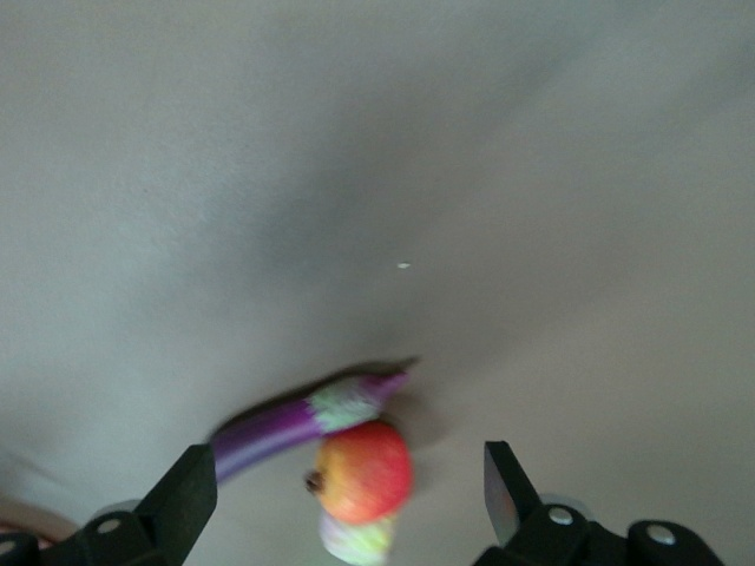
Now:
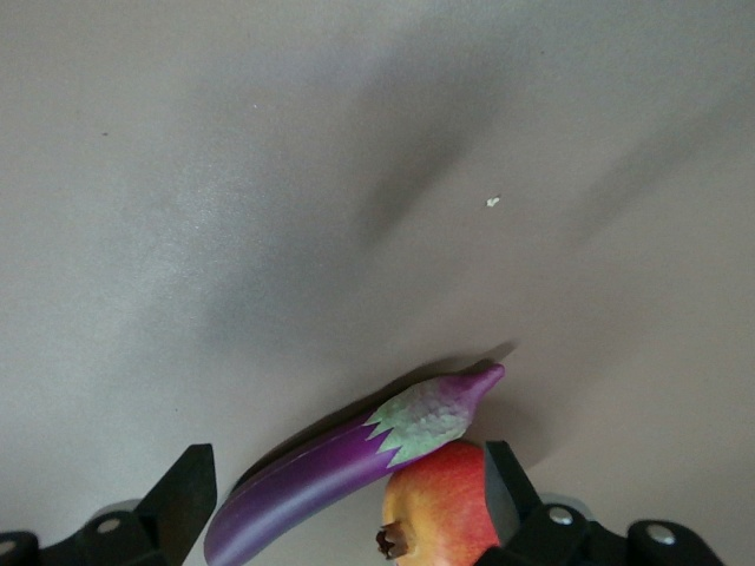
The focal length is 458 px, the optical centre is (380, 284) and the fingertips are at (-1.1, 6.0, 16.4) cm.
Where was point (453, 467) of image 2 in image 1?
[364, 438]
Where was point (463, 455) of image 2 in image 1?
[372, 431]
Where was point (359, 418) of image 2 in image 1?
[303, 397]
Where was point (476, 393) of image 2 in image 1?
[385, 390]
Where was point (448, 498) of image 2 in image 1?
[357, 459]
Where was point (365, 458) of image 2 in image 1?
[304, 425]
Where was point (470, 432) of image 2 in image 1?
[381, 415]
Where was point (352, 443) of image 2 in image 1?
[297, 414]
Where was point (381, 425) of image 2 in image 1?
[318, 404]
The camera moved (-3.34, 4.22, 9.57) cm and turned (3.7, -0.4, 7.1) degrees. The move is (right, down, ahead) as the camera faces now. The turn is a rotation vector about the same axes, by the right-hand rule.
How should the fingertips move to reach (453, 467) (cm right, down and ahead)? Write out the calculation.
Same point in image 1: (364, 438)
Lens distortion: small
With the camera's turn undone = (364, 438) rotated by (-3.7, 0.4, -7.1) degrees = (388, 472)
Parallax in x = 388 − 453 = -65 px
Pixels from centre = 388 − 380 = 8 px
Depth = (focal length × move right − pixels from centre × move ahead) / parallax = (458 × (-3.34) − 8 × 9.57) / (-65) = (-1529.72 − 76.56) / (-65) = -1606.28 / (-65) = 24.7 cm
Right of the camera = (x − centre x) × depth / focal length = (453 − 380) × 24.7 / 458 = 3.9 cm
Down from the camera = (y − centre y) × depth / focal length = (467 − 284) × 24.7 / 458 = 9.9 cm
Offset = (right, down, depth) − fingertips = (3.9, 9.9, 24.7) − (-1.1, 6.0, 16.4) = (5.0, 3.9, 8.3) cm
Between the fingers? no
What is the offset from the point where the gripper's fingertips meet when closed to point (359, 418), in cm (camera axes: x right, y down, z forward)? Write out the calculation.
Same point in image 1: (303, 397)
Lens distortion: small
With the camera's turn undone = (303, 397) rotated by (-3.7, 0.4, -7.1) degrees = (322, 437)
Parallax in x = 322 − 359 = -37 px
Pixels from centre = 322 − 380 = -58 px
Depth = (focal length × move right − pixels from centre × move ahead) / parallax = (458 × (-3.34) − (-58) × 9.57) / (-37) = (-1529.72 − (-555.06)) / (-37) = -974.66 / (-37) = 26.3 cm
Right of the camera = (x − centre x) × depth / focal length = (359 − 380) × 26.3 / 458 = -1.2 cm
Down from the camera = (y − centre y) × depth / focal length = (418 − 284) × 26.3 / 458 = 7.7 cm
Offset = (right, down, depth) − fingertips = (-1.2, 7.7, 26.3) − (-1.1, 6.0, 16.4) = (-0.1, 1.7, 9.9) cm
Between the fingers? no
